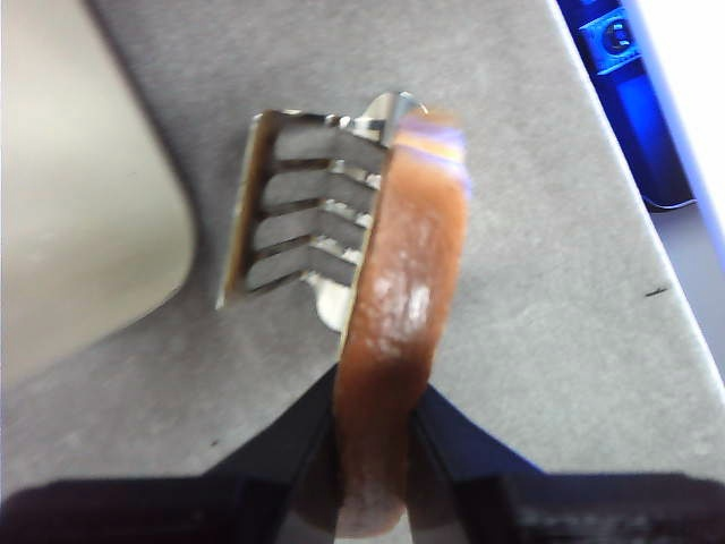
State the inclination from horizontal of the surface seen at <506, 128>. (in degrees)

0 degrees

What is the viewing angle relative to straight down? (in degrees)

23 degrees

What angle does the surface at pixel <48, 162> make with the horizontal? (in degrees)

89 degrees

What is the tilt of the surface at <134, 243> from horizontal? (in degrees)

89 degrees

